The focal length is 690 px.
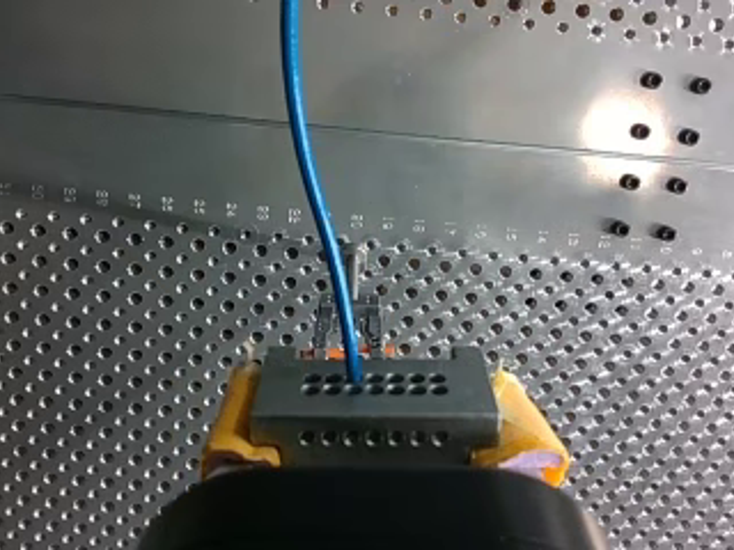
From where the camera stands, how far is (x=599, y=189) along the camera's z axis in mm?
436

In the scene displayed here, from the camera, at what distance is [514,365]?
470mm

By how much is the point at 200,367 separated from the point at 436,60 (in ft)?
0.82

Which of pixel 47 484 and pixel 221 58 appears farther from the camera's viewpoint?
pixel 47 484

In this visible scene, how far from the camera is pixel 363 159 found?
0.43 meters

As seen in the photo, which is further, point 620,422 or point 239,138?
point 620,422

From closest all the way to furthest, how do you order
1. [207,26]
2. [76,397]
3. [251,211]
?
[207,26] < [251,211] < [76,397]

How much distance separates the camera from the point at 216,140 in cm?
42.4

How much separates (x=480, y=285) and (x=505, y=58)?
14.1 cm

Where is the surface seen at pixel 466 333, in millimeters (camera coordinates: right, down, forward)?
(67, 39, 462)

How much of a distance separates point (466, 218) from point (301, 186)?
0.349ft

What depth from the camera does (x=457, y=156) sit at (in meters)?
0.43

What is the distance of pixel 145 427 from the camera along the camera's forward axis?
0.48 meters

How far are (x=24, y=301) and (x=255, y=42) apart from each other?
22.4 centimetres

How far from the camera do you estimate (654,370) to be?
0.47 metres

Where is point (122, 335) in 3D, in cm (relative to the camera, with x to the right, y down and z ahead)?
(-16.2, 4.0, 45.9)

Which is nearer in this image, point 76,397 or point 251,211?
point 251,211

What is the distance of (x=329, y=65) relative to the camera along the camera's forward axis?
41.3 cm

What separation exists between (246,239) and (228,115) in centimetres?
7.7

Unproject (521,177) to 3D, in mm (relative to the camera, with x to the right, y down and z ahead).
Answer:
(97, -61, 433)

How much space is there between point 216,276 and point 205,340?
1.81 inches

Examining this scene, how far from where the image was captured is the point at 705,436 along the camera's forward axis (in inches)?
19.11

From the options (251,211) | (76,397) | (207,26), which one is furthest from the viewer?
(76,397)
